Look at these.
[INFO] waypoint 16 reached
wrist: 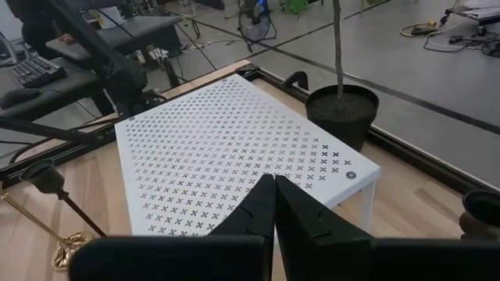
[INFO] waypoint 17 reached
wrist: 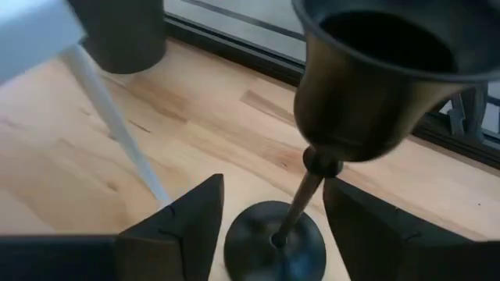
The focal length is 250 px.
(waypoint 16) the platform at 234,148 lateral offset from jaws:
Left: 3.1 centimeters.
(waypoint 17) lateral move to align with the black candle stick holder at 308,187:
Right: 0.8 centimeters.
